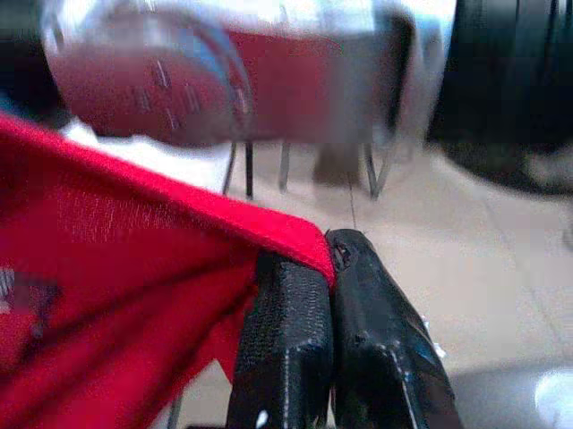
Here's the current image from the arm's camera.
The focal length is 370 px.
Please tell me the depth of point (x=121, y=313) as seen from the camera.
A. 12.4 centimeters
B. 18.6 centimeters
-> A
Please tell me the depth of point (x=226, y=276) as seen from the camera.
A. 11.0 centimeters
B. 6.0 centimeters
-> A
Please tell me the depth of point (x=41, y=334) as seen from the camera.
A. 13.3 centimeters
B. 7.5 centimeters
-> A
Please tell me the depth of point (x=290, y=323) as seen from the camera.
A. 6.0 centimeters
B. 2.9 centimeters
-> A
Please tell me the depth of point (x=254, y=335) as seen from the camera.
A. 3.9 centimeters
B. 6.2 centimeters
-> B
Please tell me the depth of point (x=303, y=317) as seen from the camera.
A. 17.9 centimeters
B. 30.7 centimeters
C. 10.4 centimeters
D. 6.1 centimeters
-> D
